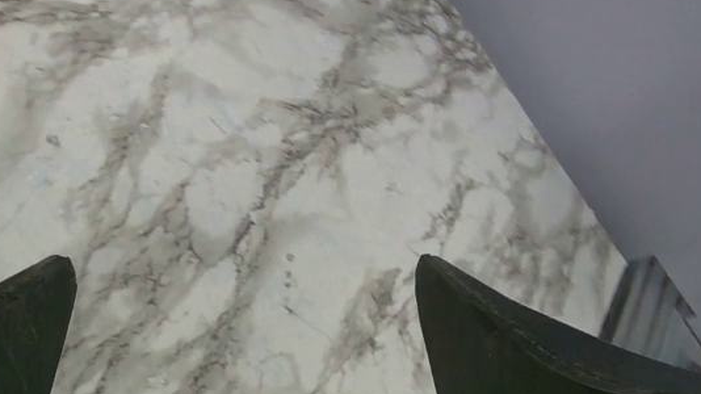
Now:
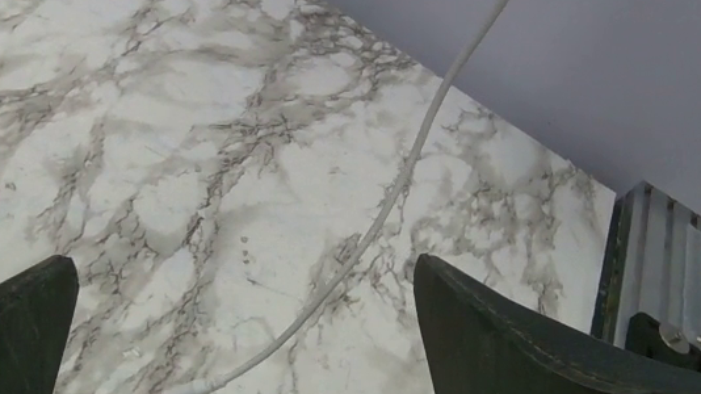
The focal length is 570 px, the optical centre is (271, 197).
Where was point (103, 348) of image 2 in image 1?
[129, 370]
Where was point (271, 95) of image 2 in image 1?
[347, 75]
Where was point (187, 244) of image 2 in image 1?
[232, 254]
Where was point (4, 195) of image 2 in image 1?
[44, 151]
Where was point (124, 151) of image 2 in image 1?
[184, 118]
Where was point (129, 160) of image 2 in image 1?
[188, 132]
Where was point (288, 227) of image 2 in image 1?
[334, 250]
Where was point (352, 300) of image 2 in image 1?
[378, 346]
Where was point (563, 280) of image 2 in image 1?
hidden
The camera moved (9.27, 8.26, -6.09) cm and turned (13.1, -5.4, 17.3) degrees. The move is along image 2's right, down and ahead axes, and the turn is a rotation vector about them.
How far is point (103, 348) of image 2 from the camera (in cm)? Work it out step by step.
In image 1: (129, 370)
Lens distortion: small
With the camera's turn undone = (129, 370) rotated by (-13.1, 5.4, -17.3) degrees = (256, 551)
Shift in y = 551 - 348 = 203 px
Pixels from centre = 551 - 197 = 354 px
Depth = (focal length · move down - pixels from centre · move ahead) / shift = (570 · 8.26 - 354 · (-6.09)) / 203 = (4708.2 - (-2155.86)) / 203 = 6864.06 / 203 = 33.8 cm
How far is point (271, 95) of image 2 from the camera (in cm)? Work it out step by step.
In image 1: (347, 75)
Lens distortion: small
With the camera's turn undone = (347, 75) rotated by (-13.1, 5.4, -17.3) degrees = (379, 180)
Shift in x = 379 - 271 = 108 px
Pixels from centre = 379 - 271 = 108 px
Depth = (focal length · move right - pixels from centre · move ahead) / shift = (570 · 9.27 - 108 · (-6.09)) / 108 = (5283.9 - (-657.72)) / 108 = 5941.62 / 108 = 55.0 cm
